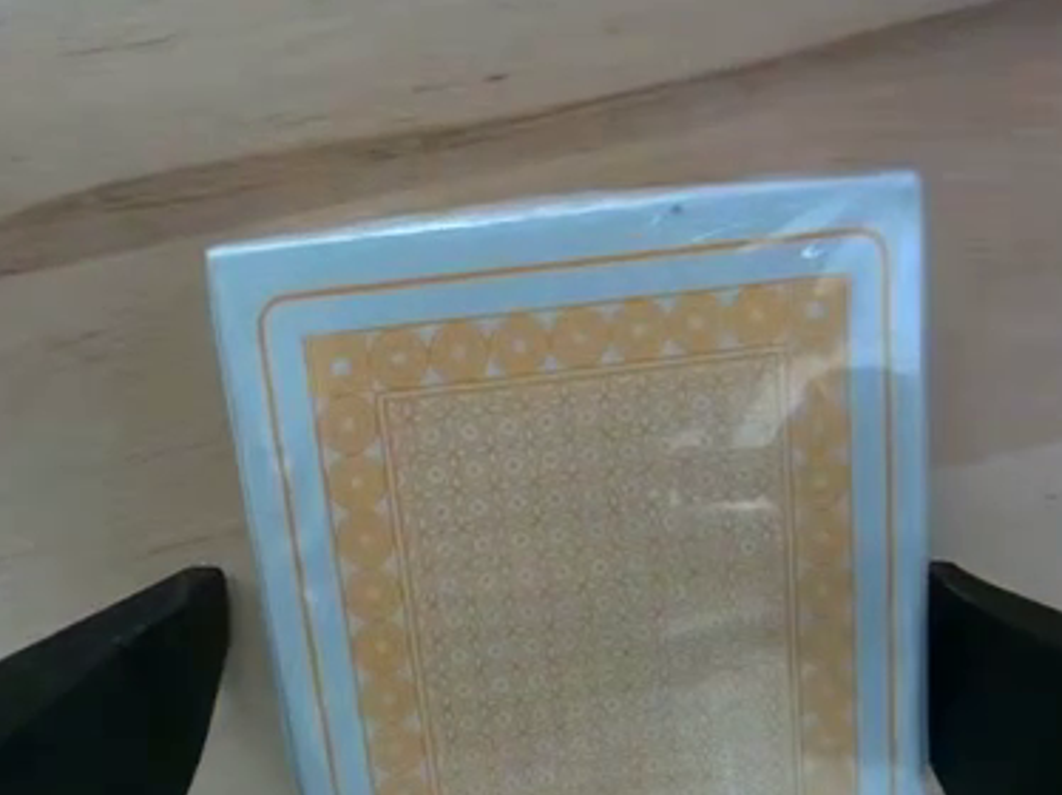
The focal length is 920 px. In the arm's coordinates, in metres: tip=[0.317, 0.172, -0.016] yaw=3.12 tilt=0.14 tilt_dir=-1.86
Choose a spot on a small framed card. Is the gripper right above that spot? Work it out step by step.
Small framed card: at (575, 398)
Where the gripper would land: (558, 600)
Error right in the picture: about -0.001 m
Error up in the picture: about 0.028 m
Picture right, in the arm's axes = (cos(yaw), sin(yaw)) = (cos(3.12), sin(3.12)) = (-1.000, 0.022)
Picture up, in the arm's axes = (-sin(yaw), cos(yaw)) = (-0.022, -1.000)
Move = error right * picture right + error up * picture up = -0.001 * (-1.000, 0.022) + 0.028 * (-0.022, -1.000) = (0.000, -0.028) m
New position = tip + move = (0.317, 0.172) + (0.000, -0.028) = (0.317, 0.144) m
Length of the move = sqrt(0.000^2 + (-0.028)^2) = 0.028 m
Lined up (within 0.02 m)? 0.028 >= 0.02, so no
